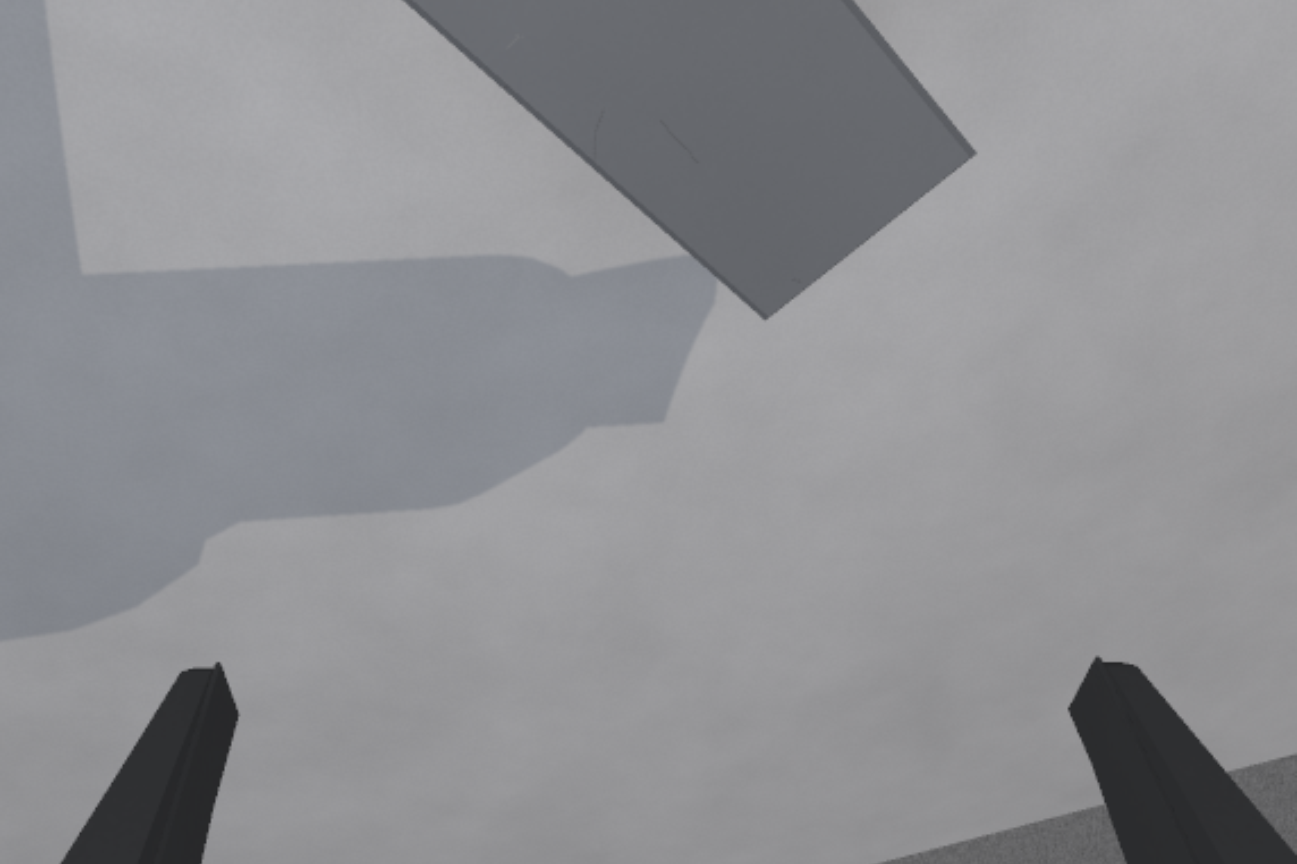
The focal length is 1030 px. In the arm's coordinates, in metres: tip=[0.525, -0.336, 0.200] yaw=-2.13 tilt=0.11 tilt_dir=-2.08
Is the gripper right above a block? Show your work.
Block: at (647, 26)
Where the gripper would land: (559, 215)
Error right in the image ≈ 0.007 m
Error up in the image ≈ 0.053 m
Image right, in the arm's axes = (cos(yaw), sin(yaw)) = (cos(-2.13), sin(-2.13)) = (-0.531, -0.848)
Image up, in the arm's axes = (-sin(yaw), cos(yaw)) = (0.848, -0.531)
Move = error right × image right + error up × image up = 0.007 × (-0.531, -0.848) + 0.053 × (0.848, -0.531) = (0.041, -0.034) m
Target = tip + move = (0.525, -0.336) + (0.041, -0.034) = (0.566, -0.370) m
Length of the move = √(0.041² + (-0.034)²) = 0.053 m
Lined up (within 0.02 m)? 0.053 ≥ 0.02, so no
